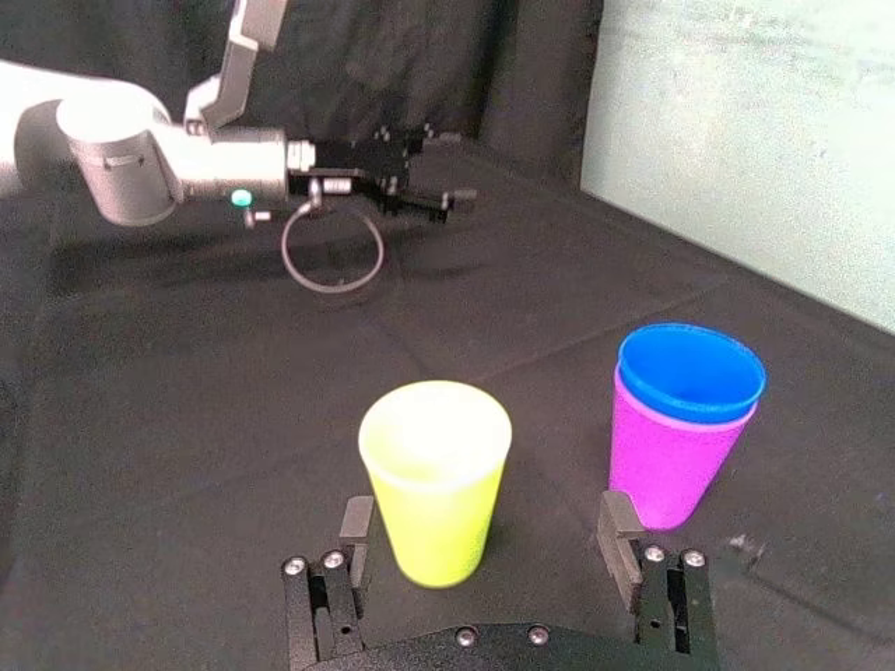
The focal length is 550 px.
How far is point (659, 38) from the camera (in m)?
0.857
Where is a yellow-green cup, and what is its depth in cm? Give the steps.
Position in the image: (437, 436)
Opposite edges: (401, 571), (448, 381)
Size in pixels = sqrt((448 - 401)^2 + (571 - 381)^2) = 196 px
Physical size: about 9.4 cm
Distance = focal length * physical size / size in pixels = 550 * 9.4 / 196 = 26.4 cm
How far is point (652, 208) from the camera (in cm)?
96.6
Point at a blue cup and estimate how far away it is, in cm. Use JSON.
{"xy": [688, 371], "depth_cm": 28.7}
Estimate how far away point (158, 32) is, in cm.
69.5
